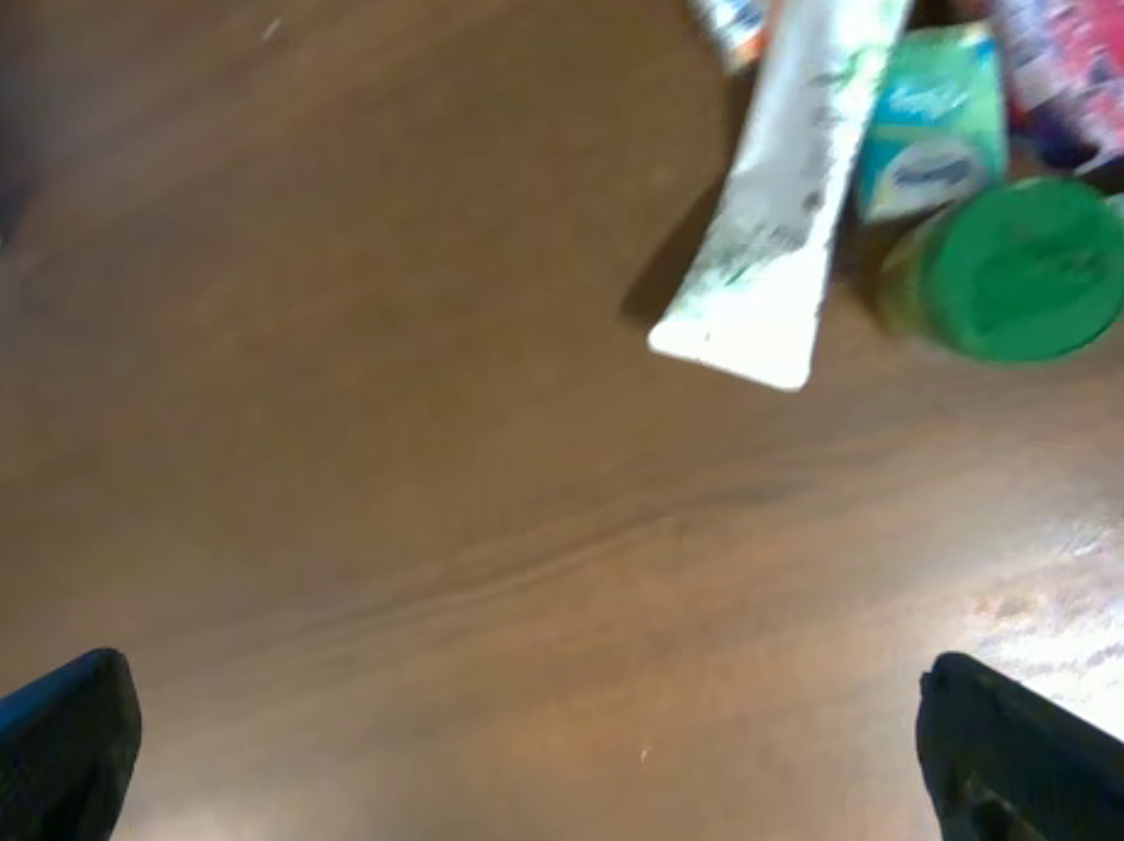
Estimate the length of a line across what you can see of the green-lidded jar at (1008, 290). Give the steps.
True size ≈ 6.3 cm
Edge pixels: (984, 193), (1026, 361)
Apparent size = √((1026 - 984)² + (361 - 193)²) = 173 px
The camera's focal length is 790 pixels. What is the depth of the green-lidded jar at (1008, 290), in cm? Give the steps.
Distance = focal length × true size / apparent size = 790 × 6.3 / 173 = 28.8 cm
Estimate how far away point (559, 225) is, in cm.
39.9
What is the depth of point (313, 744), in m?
0.442
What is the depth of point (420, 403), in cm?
41.8
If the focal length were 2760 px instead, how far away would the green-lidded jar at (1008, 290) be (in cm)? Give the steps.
Distance = focal length × true size / apparent size = 2760 × 6.3 / 173 = 100.5 cm
